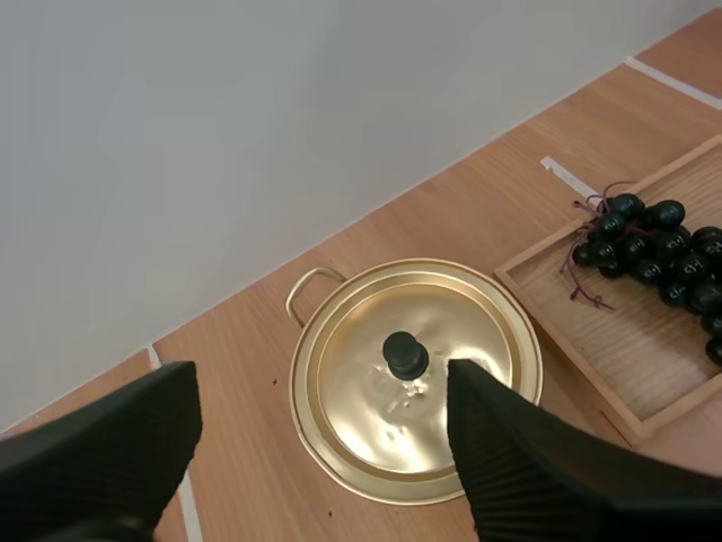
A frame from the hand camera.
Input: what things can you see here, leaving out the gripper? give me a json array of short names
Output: ["pot with lid", "bunch of grapes", "tray", "table", "wall"]
Input: What's the depth to the lid seen at [451, 340]? Give it in inches.
Output: 11.7 in
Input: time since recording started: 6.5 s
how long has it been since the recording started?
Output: it's been 6.5 s since the recording started.
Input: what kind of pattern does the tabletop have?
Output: it has a wood grain pattern.
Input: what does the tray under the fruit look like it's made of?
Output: it looks like it's made of wood.
Input: Quick one: depth of the surface at [138, 173]? Give it in inches.
Output: 12.8 in
Input: Measure the straight-line distance from the surface at [353, 321] to the lid seen at [451, 340]. Give it in inches.
Output: 3.0 in
Input: Given the surface at [174, 50] and the surface at [84, 271], return the one farther from the camera.
Output: the surface at [84, 271]
